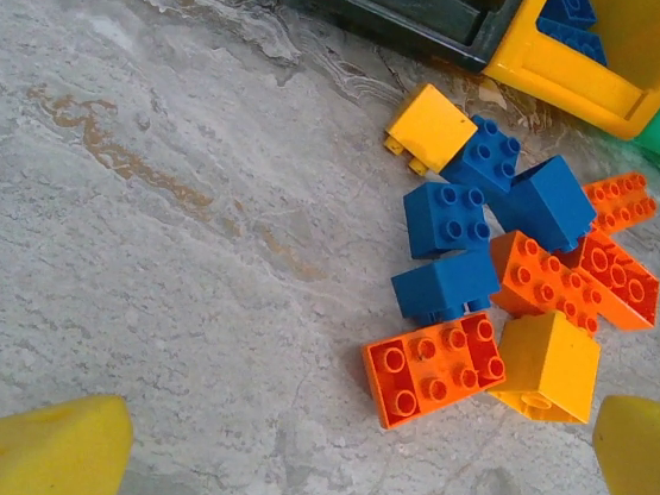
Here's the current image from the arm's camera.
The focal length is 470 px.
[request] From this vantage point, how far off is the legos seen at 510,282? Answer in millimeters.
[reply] 214
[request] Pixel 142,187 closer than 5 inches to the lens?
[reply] No.
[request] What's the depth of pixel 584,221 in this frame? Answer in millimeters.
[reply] 230
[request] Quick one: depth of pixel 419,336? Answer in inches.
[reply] 7.3
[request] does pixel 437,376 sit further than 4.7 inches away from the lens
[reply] Yes.
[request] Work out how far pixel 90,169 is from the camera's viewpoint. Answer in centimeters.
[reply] 16.8
